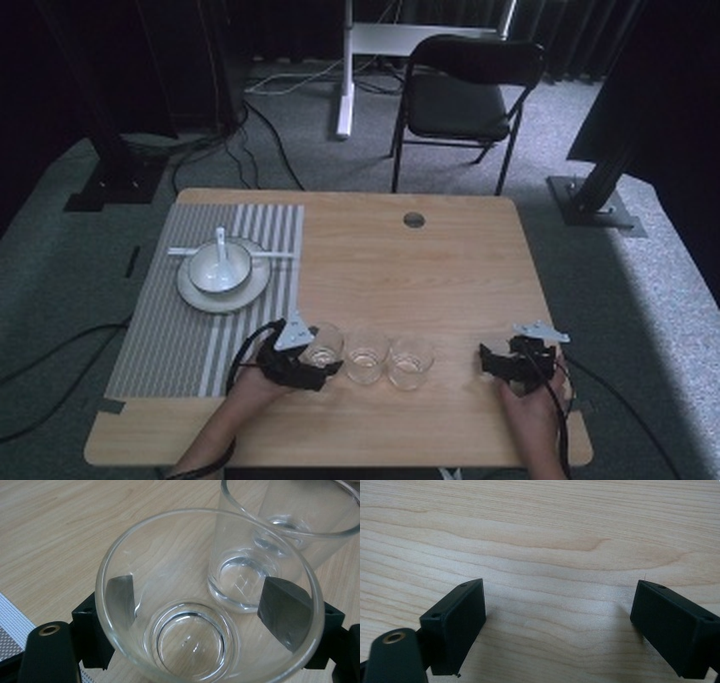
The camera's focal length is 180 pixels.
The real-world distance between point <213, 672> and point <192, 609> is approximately 0.048 m.
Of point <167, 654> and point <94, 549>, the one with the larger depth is point <94, 549>.
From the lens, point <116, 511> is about 0.219 m away.
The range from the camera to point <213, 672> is 0.104 m.
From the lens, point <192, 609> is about 0.139 m away.
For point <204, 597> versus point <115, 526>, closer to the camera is point <204, 597>.
